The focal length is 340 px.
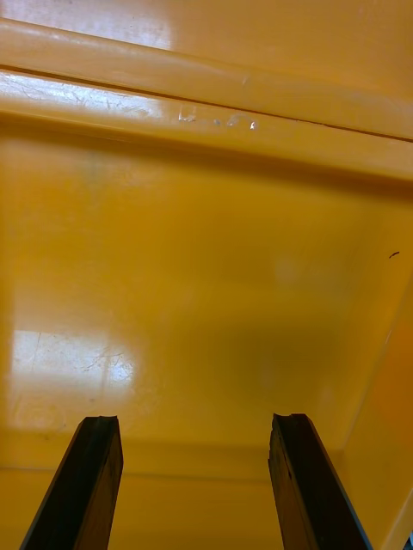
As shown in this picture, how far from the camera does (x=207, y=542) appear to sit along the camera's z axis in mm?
266

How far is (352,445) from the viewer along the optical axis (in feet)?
0.92

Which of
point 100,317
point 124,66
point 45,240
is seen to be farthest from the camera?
point 100,317

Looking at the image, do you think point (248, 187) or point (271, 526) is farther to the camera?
point (271, 526)

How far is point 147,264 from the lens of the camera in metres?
0.22

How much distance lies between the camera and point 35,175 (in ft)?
0.65

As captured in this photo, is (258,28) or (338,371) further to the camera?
(338,371)

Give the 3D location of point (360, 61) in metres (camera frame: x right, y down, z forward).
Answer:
(0.091, -0.115, 0.188)

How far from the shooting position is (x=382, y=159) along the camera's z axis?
5.71 inches

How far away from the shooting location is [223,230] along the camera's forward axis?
21.7cm

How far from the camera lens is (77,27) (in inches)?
6.87

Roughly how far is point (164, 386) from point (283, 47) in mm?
235

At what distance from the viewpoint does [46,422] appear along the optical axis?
0.26 metres

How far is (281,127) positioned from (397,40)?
113 mm

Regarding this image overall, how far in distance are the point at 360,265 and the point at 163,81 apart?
6.94 inches

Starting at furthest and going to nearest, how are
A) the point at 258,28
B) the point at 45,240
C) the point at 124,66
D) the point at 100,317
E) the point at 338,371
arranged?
the point at 338,371, the point at 100,317, the point at 45,240, the point at 258,28, the point at 124,66

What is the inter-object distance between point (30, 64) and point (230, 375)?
223 millimetres

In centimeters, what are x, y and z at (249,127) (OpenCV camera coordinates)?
(2.1, -5.7, 13.7)

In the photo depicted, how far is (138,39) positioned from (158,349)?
19.3 cm

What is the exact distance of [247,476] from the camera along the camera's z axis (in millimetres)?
293

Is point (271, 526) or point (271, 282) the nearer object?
point (271, 282)

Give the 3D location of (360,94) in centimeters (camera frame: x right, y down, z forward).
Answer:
(6.6, -7.0, 13.5)

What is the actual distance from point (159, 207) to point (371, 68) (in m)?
0.14
